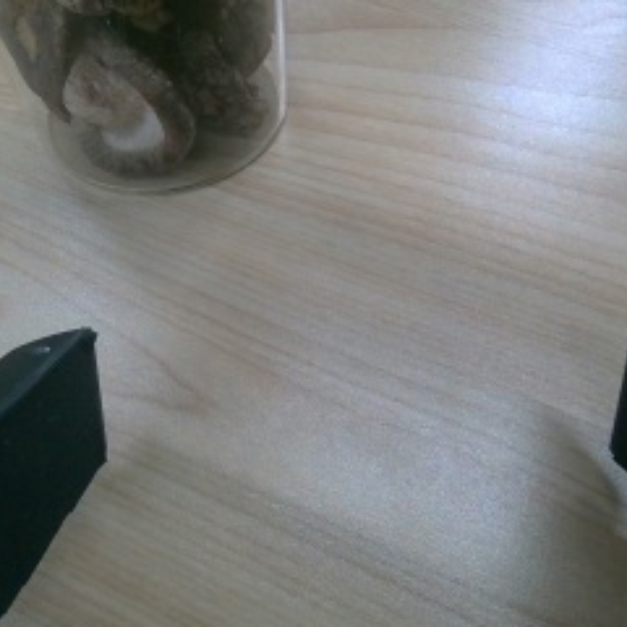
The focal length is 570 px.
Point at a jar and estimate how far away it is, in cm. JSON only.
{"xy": [147, 74], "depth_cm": 11.2}
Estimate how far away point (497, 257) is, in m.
0.125
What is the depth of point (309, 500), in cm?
9.8
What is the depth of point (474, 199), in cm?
13.3
